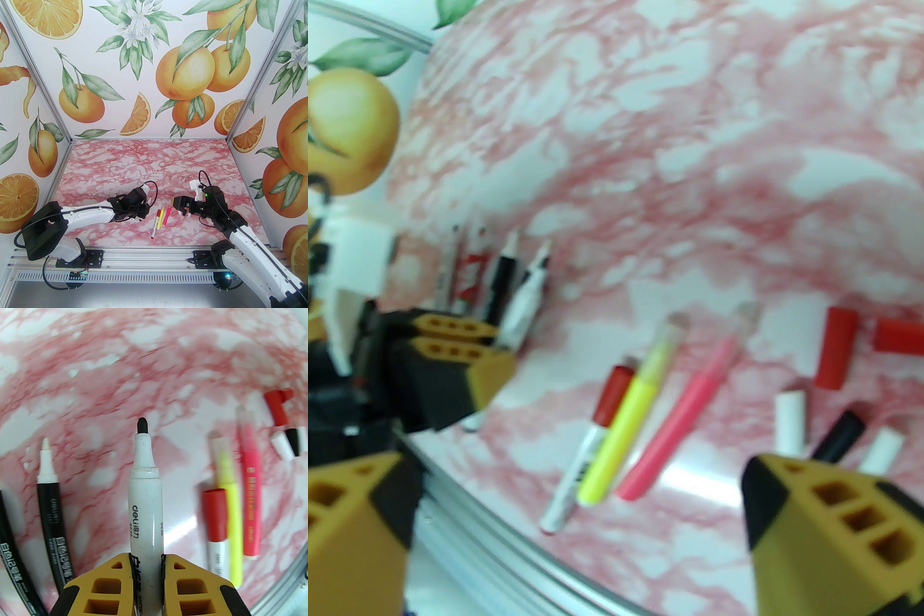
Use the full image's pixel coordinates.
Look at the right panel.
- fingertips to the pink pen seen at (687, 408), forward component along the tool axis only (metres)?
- 0.09 metres
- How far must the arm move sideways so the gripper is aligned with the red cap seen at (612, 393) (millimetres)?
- 17 millimetres right
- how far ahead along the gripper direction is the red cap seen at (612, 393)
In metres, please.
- 0.12 metres
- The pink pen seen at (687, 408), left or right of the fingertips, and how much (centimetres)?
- 5 centimetres right
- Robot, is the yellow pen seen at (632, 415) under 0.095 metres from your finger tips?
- nope
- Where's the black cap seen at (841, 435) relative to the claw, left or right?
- right
